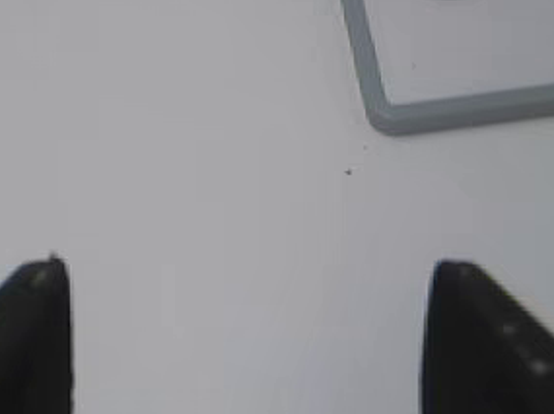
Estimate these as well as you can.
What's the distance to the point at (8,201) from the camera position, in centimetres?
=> 38.0 centimetres
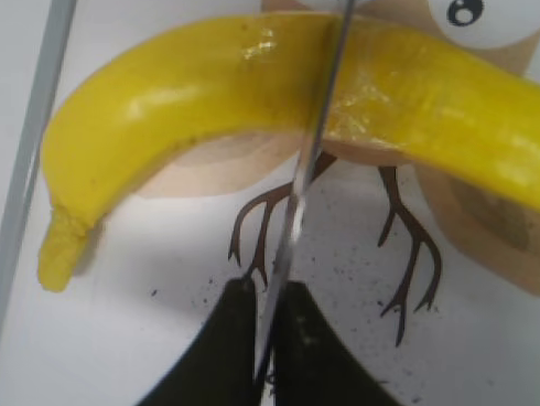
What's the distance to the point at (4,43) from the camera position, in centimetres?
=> 15.7 centimetres
